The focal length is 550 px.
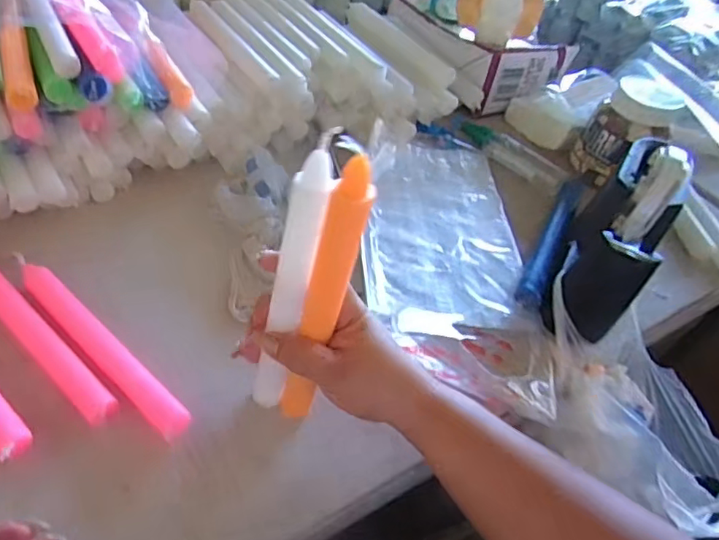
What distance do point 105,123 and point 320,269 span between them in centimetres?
31.6

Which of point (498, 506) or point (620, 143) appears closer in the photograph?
point (498, 506)

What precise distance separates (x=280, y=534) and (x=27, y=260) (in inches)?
12.17

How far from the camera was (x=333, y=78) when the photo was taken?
2.003 ft

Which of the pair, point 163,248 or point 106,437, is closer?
point 106,437

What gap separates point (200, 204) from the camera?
1.725ft

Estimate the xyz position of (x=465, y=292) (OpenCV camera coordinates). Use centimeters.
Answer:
(9.3, 2.1, 51.8)

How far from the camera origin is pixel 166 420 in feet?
1.22

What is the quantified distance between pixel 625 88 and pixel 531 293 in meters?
0.26

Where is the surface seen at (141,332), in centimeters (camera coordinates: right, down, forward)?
(-17.5, 5.0, 42.4)

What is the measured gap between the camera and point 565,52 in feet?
2.46

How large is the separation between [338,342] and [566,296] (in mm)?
232

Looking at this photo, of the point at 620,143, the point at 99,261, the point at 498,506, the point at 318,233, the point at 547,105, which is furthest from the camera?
the point at 547,105

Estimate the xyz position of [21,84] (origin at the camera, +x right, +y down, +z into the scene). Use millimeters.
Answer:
(-276, -152, 421)

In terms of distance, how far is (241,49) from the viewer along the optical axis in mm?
574

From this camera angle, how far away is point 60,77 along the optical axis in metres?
0.44

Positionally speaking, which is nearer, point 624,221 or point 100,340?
point 100,340

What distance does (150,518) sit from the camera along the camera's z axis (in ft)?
1.12

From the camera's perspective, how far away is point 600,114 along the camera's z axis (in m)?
0.65

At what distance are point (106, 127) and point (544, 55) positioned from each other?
0.54 m

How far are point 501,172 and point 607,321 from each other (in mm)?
234

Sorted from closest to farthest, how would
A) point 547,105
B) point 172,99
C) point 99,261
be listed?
point 99,261, point 172,99, point 547,105

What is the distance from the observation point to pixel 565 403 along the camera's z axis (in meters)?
0.49
